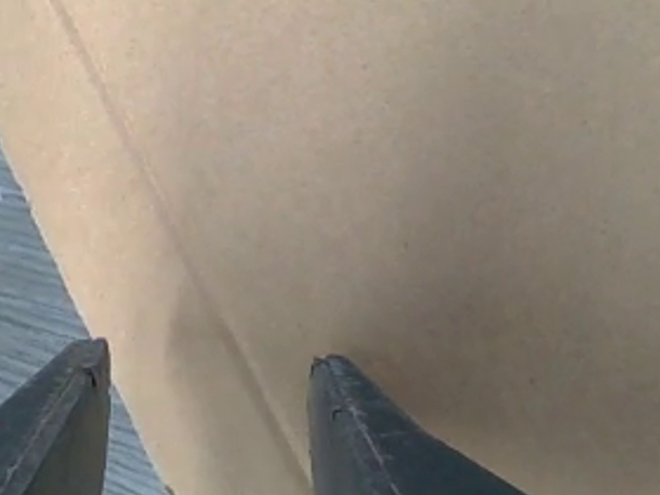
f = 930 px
measured depth of the surface at (625,196)	13.6 cm
direct distance the surface at (309,392)–the surface at (83,10)	8.4 cm
the surface at (309,392) depth estimate	14.8 cm
distance the surface at (319,444) to the surface at (625,196)	5.6 cm
